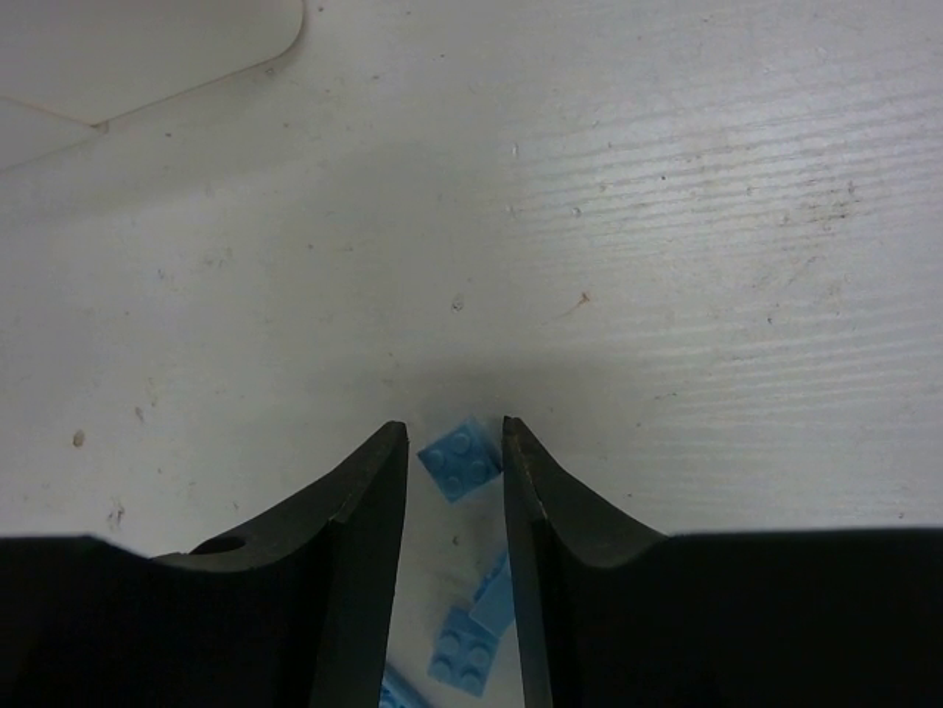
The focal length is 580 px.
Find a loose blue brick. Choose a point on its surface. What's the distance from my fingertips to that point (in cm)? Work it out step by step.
Where the fingertips would meet: pixel (453, 433), depth: about 14.9 cm
Loose blue brick: pixel (460, 459), depth: about 15.3 cm
Forward = object depth - fingertip depth = 15.3 - 14.9 = 0.4 cm
Right of the fingertips: about 0.2 cm
Down from the fingertips: about 0.7 cm
Distance = sqrt(forward^2 + right^2 + down^2) = sqrt(0.4^2 + 0.2^2 + 0.7^2) = 0.8 cm
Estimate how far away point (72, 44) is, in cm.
12.3
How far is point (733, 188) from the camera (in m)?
0.137
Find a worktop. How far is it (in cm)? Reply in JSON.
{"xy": [665, 223], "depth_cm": 14.1}
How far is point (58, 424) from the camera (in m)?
0.181
